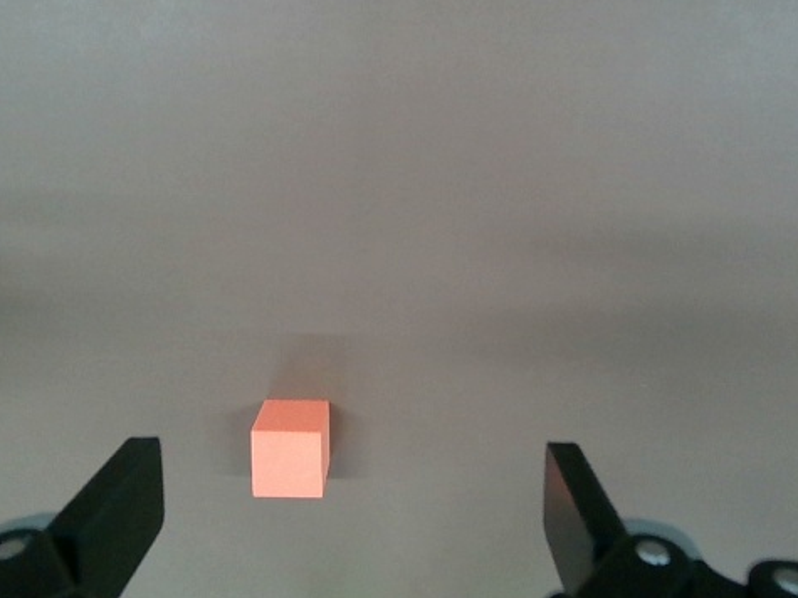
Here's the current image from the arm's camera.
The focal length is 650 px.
### Picture the gripper moving 7 inches forward the way it points: would its fingertips end up short of the orange block at (291, 429)? Reply YES or NO.
YES

### I need the orange block at (291, 429) lined up with the gripper without moving the gripper. Should I move it left or right, as it appears in the image?
right

